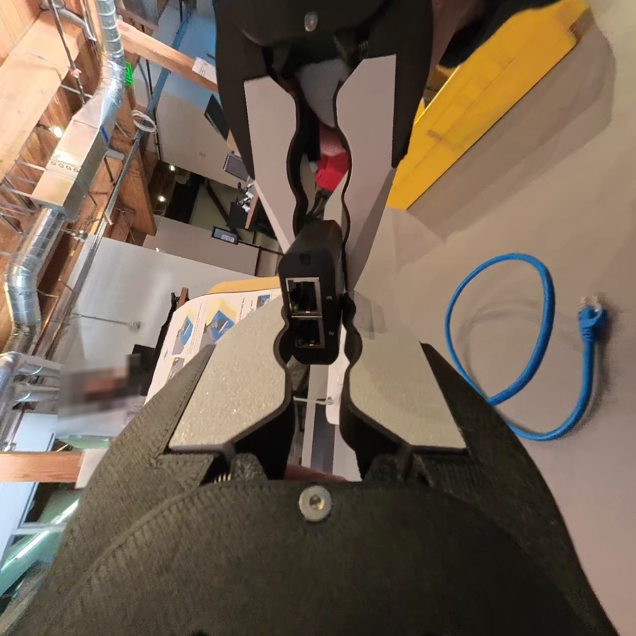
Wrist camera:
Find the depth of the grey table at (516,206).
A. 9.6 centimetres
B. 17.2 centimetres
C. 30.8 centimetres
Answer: C
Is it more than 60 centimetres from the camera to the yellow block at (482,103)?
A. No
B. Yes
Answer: A
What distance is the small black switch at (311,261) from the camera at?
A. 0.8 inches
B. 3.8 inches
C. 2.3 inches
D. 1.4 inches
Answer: B
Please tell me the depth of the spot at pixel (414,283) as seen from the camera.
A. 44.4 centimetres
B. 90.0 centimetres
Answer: A
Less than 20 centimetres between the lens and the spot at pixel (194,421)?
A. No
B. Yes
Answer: B
